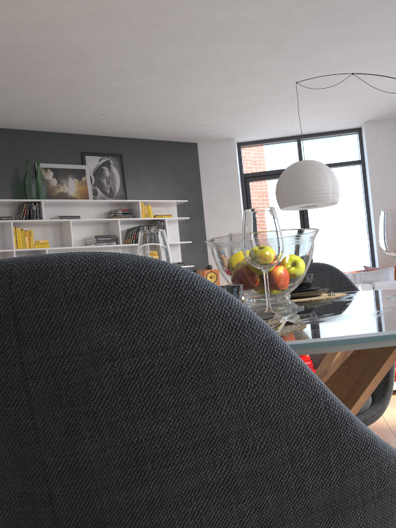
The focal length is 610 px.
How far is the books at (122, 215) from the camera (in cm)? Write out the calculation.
Edges: (107, 216), (133, 215)
True size: about 35.4 cm
Size in pixels = sqrt((133 - 107)^2 + (216 - 215)^2) = 26 px
Distance = focal length * true size / size in pixels = 610 * 35.4 / 26 = 830.5 cm
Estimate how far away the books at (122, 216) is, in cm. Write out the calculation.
Edges: (108, 216), (133, 216)
True size: about 34.3 cm
Size in pixels = 133 - 108 = 25 px
Distance = focal length * true size / size in pixels = 610 * 34.3 / 25 = 836.9 cm
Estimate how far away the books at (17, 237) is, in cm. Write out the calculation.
Edges: (15, 227), (17, 249)
True size: about 26.3 cm
Size in pixels = sqrt((17 - 15)^2 + (249 - 227)^2) = 22 px
Distance = focal length * true size / size in pixels = 610 * 26.3 / 22 = 729.2 cm
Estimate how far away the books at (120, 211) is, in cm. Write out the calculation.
Edges: (108, 211), (133, 211)
True size: about 33.8 cm
Size in pixels = 133 - 108 = 25 px
Distance = focal length * true size / size in pixels = 610 * 33.8 / 25 = 824.7 cm
